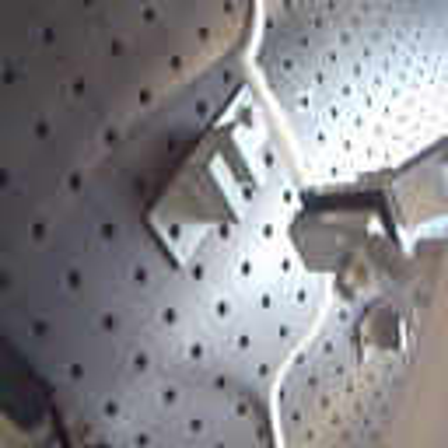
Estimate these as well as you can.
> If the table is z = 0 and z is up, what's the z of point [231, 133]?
1.1 in.
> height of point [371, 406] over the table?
0.0 in.
